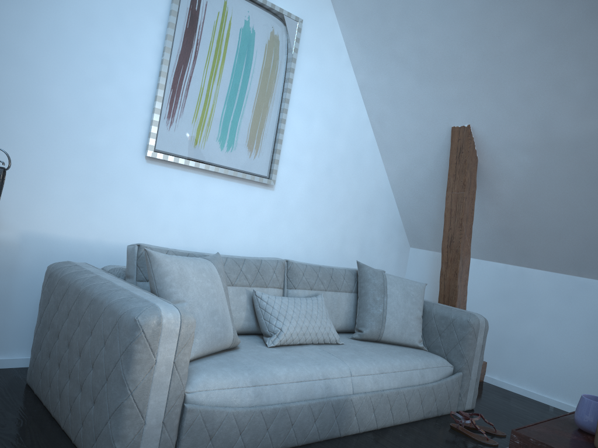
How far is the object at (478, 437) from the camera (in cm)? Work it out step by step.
Edges: (451, 423), (497, 446)
Real span: about 27.9 cm
Span in the image = sqrt((497 - 451)^2 + (446 - 423)^2) = 51 px
Focal length: about 520 px
Distance from the camera = focal length * real span / span in the image = 520 * 27.9 / 51 = 284.5 cm
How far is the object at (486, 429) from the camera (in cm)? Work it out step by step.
Edges: (456, 412), (505, 436)
Real span: about 31.2 cm
Span in the image = sqrt((505 - 456)^2 + (436 - 412)^2) = 55 px
Distance from the camera = focal length * real span / span in the image = 520 * 31.2 / 55 = 295.0 cm
